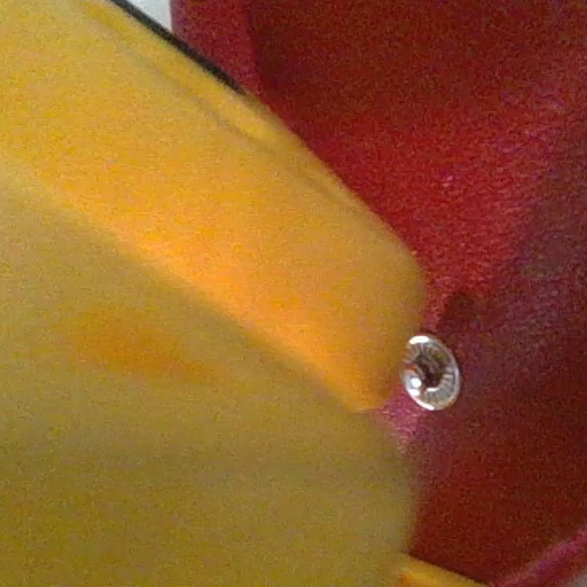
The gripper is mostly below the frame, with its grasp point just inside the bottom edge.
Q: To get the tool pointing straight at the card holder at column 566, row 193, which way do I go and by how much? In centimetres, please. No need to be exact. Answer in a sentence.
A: You point straight at the card holder after moving 2 cm to the right and 6 cm up.
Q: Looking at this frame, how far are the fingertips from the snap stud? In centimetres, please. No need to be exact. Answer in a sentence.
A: The Euclidean distance from the gripper fingertips to the snap stud is 4 cm.
